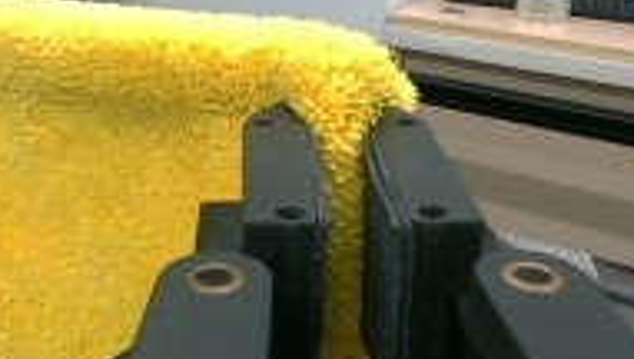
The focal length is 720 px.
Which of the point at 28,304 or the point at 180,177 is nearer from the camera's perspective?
the point at 180,177

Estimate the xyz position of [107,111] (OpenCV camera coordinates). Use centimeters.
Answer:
(-4.2, -1.4, 14.1)

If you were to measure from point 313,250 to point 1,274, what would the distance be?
120 mm

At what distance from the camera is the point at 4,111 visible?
157 millimetres

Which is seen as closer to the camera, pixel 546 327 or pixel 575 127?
pixel 546 327

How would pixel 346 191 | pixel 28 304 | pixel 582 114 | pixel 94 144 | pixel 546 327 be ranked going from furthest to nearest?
pixel 582 114 > pixel 28 304 > pixel 94 144 > pixel 346 191 > pixel 546 327

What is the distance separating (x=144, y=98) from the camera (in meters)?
0.135

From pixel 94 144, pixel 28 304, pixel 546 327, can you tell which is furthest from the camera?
pixel 28 304

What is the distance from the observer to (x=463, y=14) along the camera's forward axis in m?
1.472

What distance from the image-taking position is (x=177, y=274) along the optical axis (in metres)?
0.071

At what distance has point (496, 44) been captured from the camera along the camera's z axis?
1.346 meters

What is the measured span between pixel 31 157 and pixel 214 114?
0.054 meters

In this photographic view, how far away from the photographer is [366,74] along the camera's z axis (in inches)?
4.11

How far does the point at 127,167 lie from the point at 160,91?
0.065 ft

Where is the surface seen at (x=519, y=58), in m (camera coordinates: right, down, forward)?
(0.367, -0.224, 1.333)

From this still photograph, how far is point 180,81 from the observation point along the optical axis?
129mm

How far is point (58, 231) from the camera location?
0.523ft

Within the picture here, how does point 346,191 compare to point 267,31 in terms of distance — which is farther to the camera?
point 267,31

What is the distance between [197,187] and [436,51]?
132.1 cm

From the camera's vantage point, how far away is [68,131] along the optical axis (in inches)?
5.88

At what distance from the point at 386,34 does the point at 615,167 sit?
497 millimetres

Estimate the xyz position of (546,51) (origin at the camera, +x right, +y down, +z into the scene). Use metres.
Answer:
(0.407, -0.231, 1.307)

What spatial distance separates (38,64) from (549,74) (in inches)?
50.36
